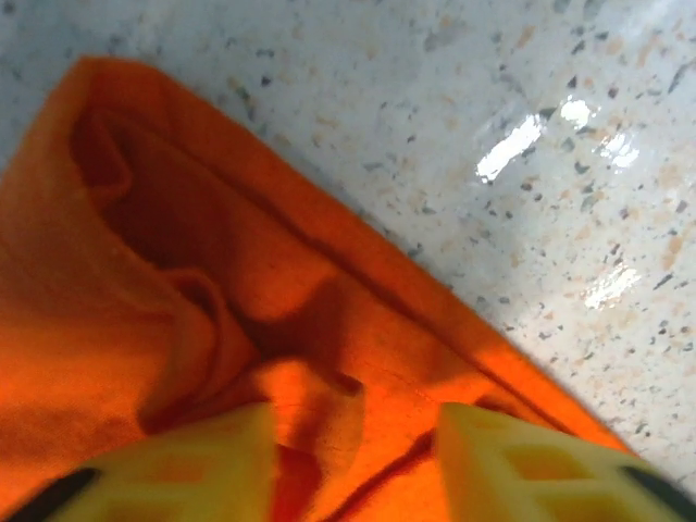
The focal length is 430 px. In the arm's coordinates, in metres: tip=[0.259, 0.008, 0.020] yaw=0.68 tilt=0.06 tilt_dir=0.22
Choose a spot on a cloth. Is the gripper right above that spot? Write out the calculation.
Cloth: pixel (185, 282)
Going straight down, the gripper lands at: (355, 417)
Error right in the image ≈ -0.031 m
Error up in the image ≈ 0.037 m
Image right, in the arm's axes = (cos(yaw), sin(yaw)) = (cos(0.68), sin(0.68)) = (0.778, 0.629)
Image up, in the arm's axes = (-sin(yaw), cos(yaw)) = (-0.629, 0.778)
Move = error right × image right + error up × image up = -0.031 × (0.778, 0.629) + 0.037 × (-0.629, 0.778) = (-0.047, 0.009) m
New position = tip + move = (0.259, 0.008) + (-0.047, 0.009) = (0.212, 0.017) m
Distance to move = √((-0.047)² + 0.009²) = 0.048 m
Lined up (within 0.02 m)? 0.048 ≥ 0.02, so no
